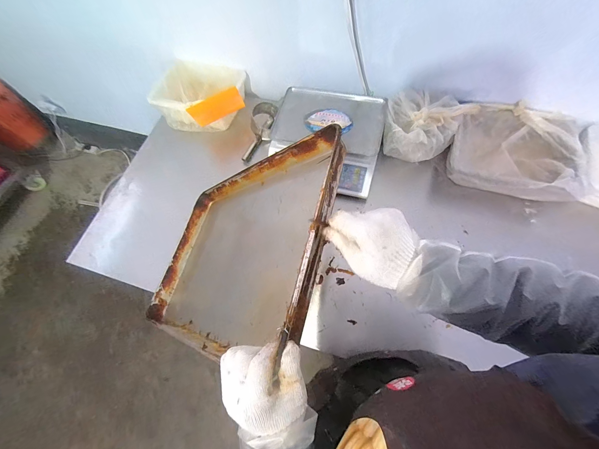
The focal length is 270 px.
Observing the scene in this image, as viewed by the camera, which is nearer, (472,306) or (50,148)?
(472,306)

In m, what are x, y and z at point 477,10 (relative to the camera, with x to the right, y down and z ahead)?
(0.489, -0.586, 0.733)

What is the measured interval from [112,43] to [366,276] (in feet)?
6.621

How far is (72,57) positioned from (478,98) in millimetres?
2143

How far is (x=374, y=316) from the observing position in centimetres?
71.2

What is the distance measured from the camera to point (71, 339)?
5.313ft

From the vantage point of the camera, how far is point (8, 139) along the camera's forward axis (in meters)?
1.843

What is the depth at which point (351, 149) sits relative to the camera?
818 mm

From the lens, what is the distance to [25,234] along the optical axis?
1.794 metres

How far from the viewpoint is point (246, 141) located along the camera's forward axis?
1005 mm

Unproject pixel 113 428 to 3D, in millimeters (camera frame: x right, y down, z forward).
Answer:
(-974, 1067, 1406)

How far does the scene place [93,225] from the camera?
0.893 meters

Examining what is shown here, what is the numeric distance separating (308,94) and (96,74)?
156.6 cm

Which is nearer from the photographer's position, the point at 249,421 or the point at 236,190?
the point at 249,421

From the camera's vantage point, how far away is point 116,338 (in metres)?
1.540

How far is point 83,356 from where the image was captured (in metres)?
1.574

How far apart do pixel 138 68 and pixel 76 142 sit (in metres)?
0.862

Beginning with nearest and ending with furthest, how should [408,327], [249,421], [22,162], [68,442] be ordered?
1. [249,421]
2. [408,327]
3. [68,442]
4. [22,162]

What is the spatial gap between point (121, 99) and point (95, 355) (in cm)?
158.3

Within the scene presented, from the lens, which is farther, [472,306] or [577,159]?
[577,159]

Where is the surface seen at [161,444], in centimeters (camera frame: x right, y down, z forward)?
(-69.2, 110.6, 135.0)

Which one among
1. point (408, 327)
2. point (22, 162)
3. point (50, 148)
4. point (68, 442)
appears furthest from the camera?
point (50, 148)

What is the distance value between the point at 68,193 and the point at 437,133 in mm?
2421
